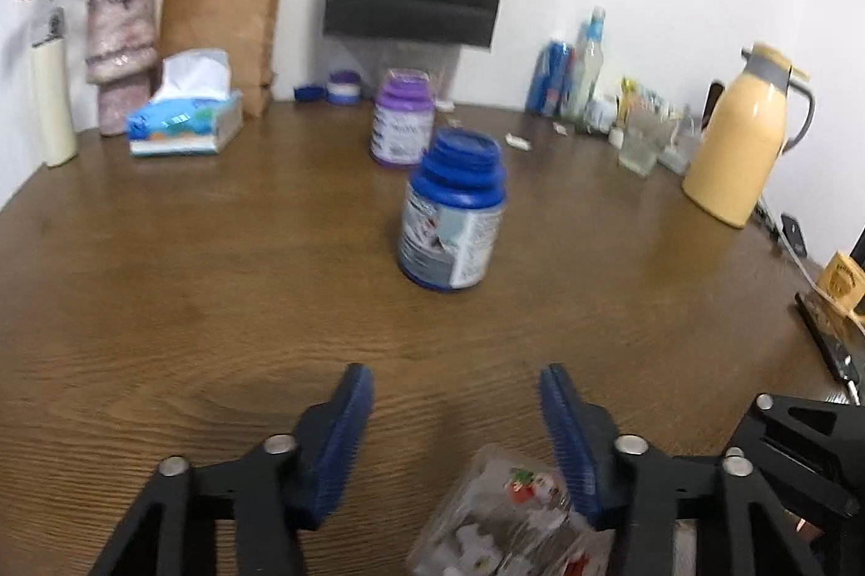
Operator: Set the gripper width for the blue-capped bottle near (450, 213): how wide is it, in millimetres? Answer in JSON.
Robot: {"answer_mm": 62}
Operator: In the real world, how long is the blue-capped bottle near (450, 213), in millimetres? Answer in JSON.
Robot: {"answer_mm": 108}
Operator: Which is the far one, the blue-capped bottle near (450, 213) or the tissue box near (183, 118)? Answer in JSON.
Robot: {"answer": "tissue box"}
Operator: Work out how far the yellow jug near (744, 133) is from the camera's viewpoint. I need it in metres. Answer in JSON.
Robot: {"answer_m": 0.437}
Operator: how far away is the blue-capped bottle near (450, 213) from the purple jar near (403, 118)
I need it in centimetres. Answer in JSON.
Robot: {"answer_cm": 19.7}
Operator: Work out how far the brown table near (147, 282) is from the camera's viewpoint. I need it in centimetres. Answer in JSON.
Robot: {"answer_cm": 20.8}
